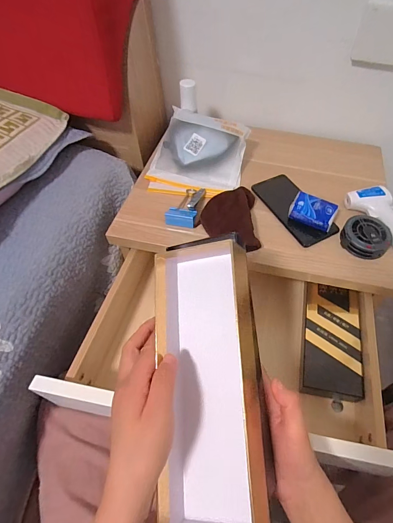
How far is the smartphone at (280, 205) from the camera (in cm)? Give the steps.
Edges: (264, 180), (324, 240)
True span across the view: about 15.9 cm
Span in the image = sqrt((324 - 264)^2 + (240 - 180)^2) = 85 px
Focal length: about 310 px
Distance = focal length * true span / span in the image = 310 * 15.9 / 85 = 58.0 cm
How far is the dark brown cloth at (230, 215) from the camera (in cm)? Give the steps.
Edges: (246, 187), (246, 251)
True span across the view: about 11.1 cm
Span in the image = 251 - 187 = 64 px
Distance = focal length * true span / span in the image = 310 * 11.1 / 64 = 53.8 cm
